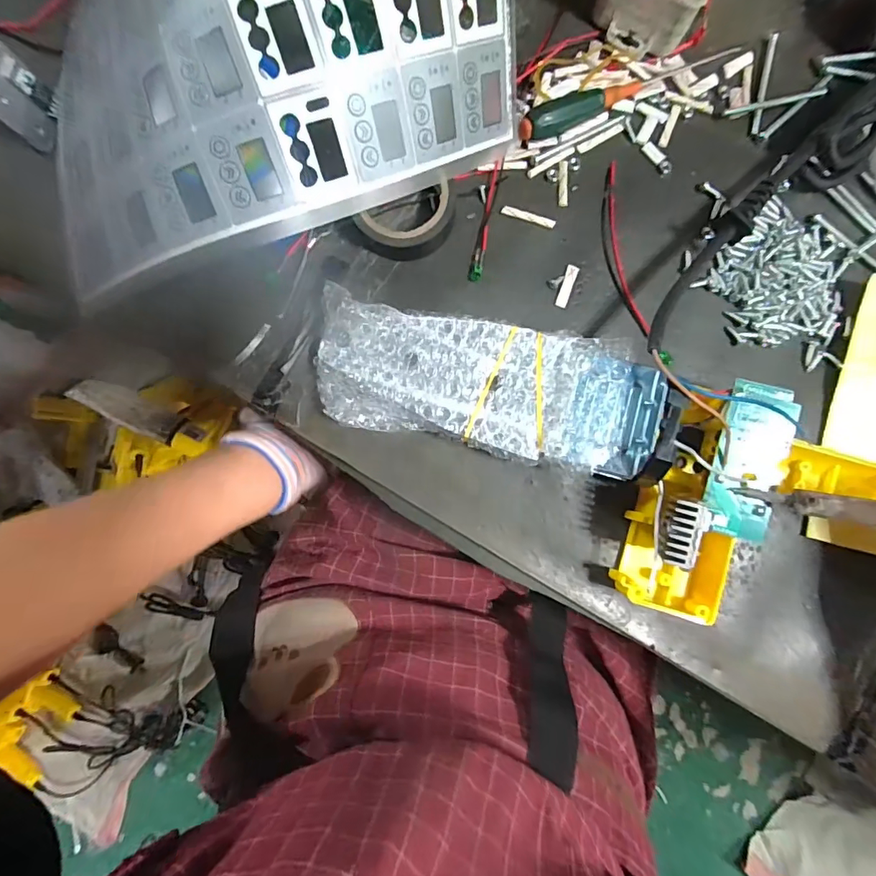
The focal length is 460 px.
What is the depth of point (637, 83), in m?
0.265
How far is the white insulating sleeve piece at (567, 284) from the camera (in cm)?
26.7
